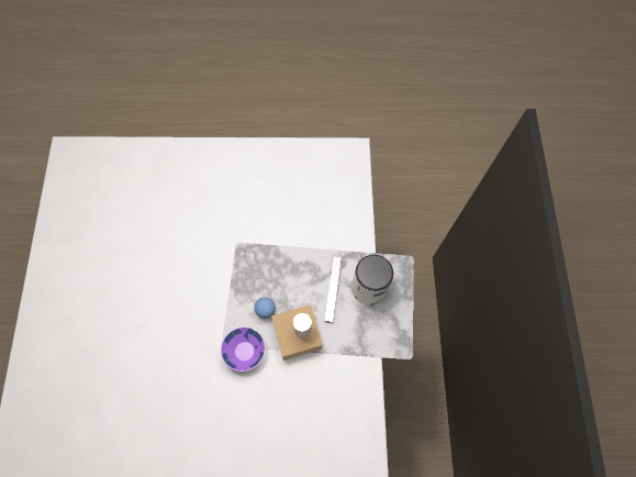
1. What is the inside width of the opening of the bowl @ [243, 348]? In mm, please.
83
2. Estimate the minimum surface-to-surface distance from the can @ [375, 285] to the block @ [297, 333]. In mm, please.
94
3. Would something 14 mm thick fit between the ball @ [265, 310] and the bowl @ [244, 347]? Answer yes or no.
Yes
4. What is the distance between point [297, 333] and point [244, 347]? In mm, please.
129
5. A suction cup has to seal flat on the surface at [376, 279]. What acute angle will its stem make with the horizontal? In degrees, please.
90
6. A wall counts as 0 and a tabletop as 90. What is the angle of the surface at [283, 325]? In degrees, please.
90
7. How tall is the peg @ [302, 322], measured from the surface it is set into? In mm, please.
66
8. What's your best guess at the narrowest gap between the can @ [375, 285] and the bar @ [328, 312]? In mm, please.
29
